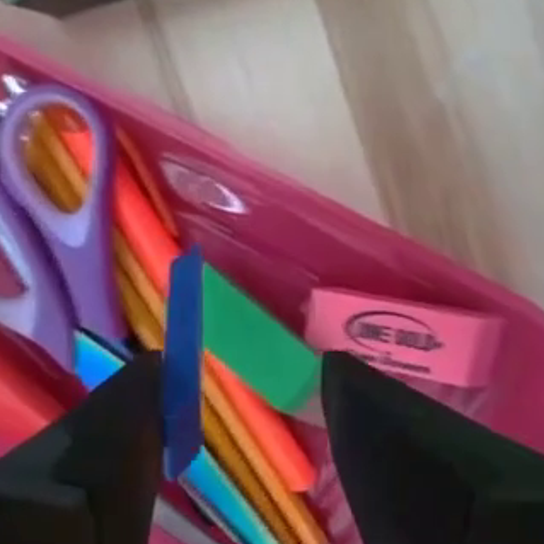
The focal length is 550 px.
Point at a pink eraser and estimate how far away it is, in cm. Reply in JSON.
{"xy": [398, 331], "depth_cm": 14.9}
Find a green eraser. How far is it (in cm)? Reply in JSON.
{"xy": [261, 341], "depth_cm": 15.2}
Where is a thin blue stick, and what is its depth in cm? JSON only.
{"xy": [185, 353], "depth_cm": 10.3}
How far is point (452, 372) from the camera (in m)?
0.147
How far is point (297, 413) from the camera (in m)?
0.159
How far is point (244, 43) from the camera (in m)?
0.154
